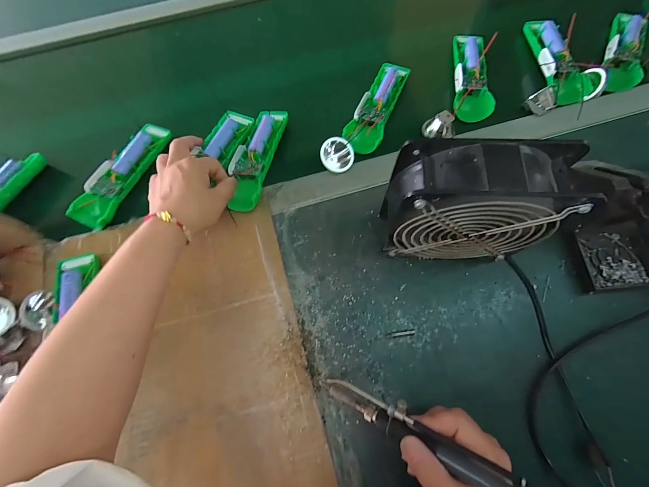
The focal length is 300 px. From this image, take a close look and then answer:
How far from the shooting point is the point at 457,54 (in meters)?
0.418

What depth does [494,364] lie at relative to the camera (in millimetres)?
314

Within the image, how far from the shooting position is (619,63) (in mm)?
377

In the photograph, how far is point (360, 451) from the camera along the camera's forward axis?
0.289 metres

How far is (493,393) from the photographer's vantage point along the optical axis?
1.003 feet

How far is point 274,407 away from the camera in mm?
300

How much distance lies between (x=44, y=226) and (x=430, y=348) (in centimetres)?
53.3

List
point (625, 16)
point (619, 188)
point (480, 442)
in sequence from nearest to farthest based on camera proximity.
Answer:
point (480, 442) < point (619, 188) < point (625, 16)

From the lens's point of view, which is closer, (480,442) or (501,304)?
(480,442)

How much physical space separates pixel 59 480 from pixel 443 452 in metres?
0.244

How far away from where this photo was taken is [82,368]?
19.8 centimetres

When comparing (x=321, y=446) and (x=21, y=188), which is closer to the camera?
(x=321, y=446)

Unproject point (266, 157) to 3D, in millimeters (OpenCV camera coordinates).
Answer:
(-73, -108, 372)

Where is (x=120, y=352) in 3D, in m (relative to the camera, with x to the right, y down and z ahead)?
(-0.149, 0.080, 0.218)

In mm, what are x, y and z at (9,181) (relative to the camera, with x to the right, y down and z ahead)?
(-393, -77, 372)

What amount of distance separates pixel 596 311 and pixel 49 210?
0.693 m

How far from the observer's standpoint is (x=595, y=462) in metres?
0.271

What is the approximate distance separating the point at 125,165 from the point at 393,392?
41.9cm

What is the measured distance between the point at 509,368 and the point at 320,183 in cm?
29.6

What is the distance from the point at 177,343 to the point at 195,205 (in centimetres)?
14.8

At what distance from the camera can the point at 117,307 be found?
0.224 metres

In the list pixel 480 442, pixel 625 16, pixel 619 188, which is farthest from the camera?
pixel 625 16

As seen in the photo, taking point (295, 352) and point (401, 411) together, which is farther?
point (295, 352)
